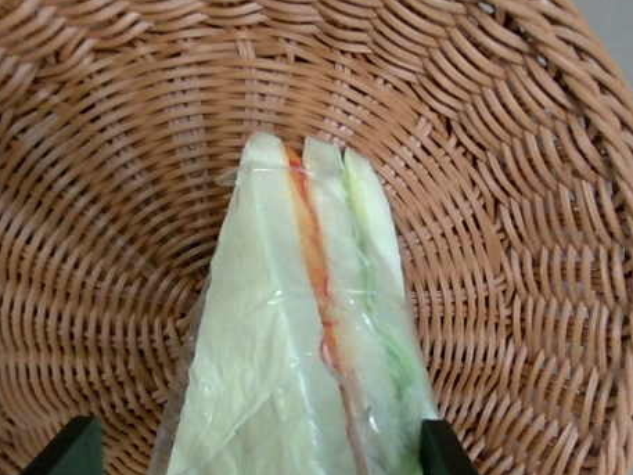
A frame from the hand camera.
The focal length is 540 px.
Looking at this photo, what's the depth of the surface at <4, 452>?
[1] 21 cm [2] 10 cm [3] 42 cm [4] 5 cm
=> [1] 21 cm
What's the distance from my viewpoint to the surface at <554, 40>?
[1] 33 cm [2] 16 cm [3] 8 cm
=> [2] 16 cm
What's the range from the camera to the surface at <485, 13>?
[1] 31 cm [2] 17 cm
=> [2] 17 cm
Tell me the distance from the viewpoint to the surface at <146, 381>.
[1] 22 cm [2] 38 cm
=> [1] 22 cm
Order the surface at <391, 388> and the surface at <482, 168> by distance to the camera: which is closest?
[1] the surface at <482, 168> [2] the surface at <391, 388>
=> [2] the surface at <391, 388>
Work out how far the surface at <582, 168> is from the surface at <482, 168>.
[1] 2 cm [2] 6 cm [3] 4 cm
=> [3] 4 cm
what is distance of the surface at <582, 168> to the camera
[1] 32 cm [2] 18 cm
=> [2] 18 cm
